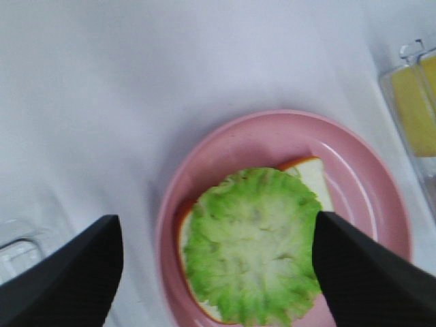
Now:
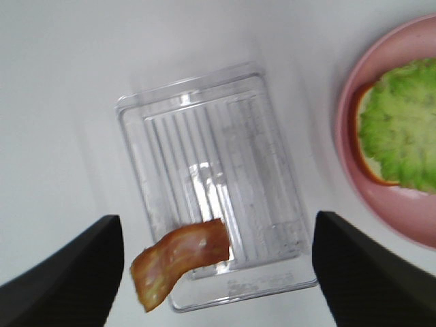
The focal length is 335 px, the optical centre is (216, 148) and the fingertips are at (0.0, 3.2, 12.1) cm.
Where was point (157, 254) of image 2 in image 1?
out of view
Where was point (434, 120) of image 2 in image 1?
[264, 237]
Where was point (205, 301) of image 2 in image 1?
out of view
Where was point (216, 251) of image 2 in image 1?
out of view
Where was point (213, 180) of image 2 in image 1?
out of view
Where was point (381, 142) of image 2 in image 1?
[214, 277]
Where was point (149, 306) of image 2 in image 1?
out of view
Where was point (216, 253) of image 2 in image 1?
out of view
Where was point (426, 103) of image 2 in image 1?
[252, 218]
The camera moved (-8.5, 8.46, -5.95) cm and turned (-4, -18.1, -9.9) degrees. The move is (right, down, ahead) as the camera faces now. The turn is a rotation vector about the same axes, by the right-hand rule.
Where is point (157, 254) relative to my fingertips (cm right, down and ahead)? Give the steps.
Same point in image 1: out of view, so can't triangulate
Estimated depth ≈ 28.4 cm
Right of the camera = (x − centre x) × depth ÷ focal length = (157 − 216) × 28.4 ÷ 335 = -5.0 cm
Down from the camera = (y − centre y) × depth ÷ focal length = (254 − 148) × 28.4 ÷ 335 = 9.0 cm
From the fingertips = (right, down, depth) − fingertips = (-5.0, 9.0, 28.4) − (0.0, 3.2, 12.1) = (-5.0, 5.8, 16.3) cm
If I closed now, would that point be between the fingertips? no
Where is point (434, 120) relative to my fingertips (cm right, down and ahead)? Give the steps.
Same point in image 1: (264, 237)
Lens distortion: small
Corrected for the turn = (264, 237) rotated by (4, 18.1, 9.9) degrees = (363, 236)
Parallax in y = 236 − 120 = 116 px
Pixels from centre = 236 − 148 = 88 px
Depth = (focal length × move down − pixels from centre × move ahead) ÷ parallax = (335 × 8.46 − 88 × (-5.95)) ÷ 116 = (2834.1 − (-523.6)) ÷ 116 = 3357.7 ÷ 116 = 28.9 cm
Right of the camera ≈ 18.5 cm
Down from the camera ≈ -2.3 cm
From the fingertips = (right, down, depth) − fingertips = (18.5, -2.3, 28.9) − (0.0, 3.2, 12.1) = (18.5, -5.5, 16.8) cm
If I closed now, would that point be between the fingertips? no
